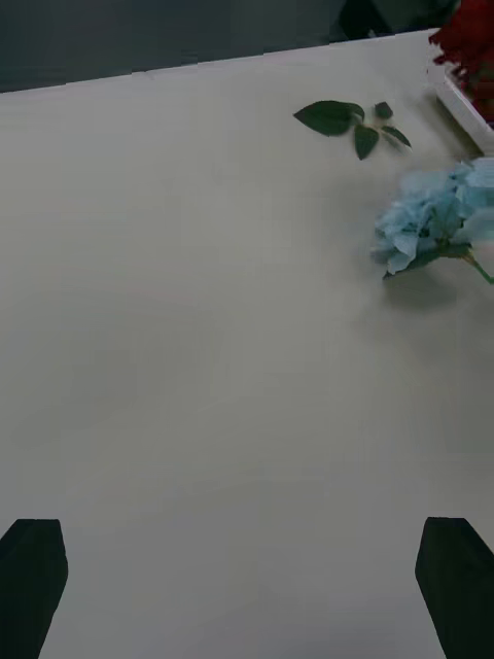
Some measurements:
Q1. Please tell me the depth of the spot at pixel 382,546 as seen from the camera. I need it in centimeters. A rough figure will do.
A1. Approximately 32 centimeters.

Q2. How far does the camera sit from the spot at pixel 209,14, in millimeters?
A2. It's about 1830 millimeters away.

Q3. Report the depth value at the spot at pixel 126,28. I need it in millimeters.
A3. Looks like 1625 millimeters.

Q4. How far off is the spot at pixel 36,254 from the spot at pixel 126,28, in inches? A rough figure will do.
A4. The distance is about 70 inches.

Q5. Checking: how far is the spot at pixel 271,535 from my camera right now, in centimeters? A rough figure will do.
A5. Roughly 29 centimeters.

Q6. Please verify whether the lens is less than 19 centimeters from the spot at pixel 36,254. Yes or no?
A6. no

